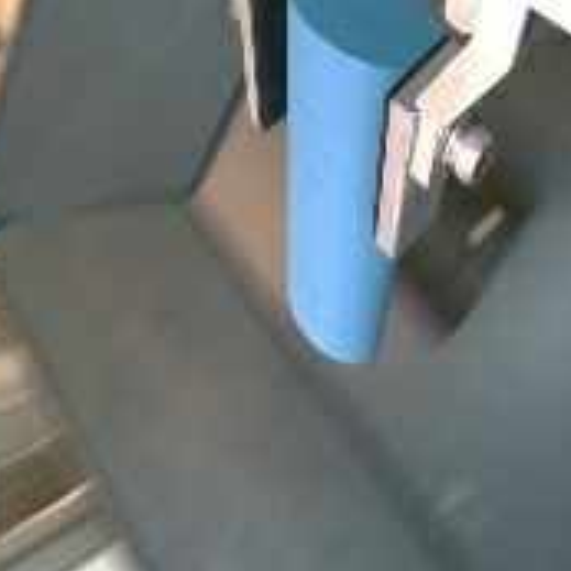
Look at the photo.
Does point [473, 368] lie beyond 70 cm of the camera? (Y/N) N.
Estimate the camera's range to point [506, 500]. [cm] About 43.1 cm.
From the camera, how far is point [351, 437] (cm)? About 49.6 cm.
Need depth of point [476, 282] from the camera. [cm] About 42.3 cm.
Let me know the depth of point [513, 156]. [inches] About 16.0 in.
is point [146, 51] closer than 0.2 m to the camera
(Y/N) N.
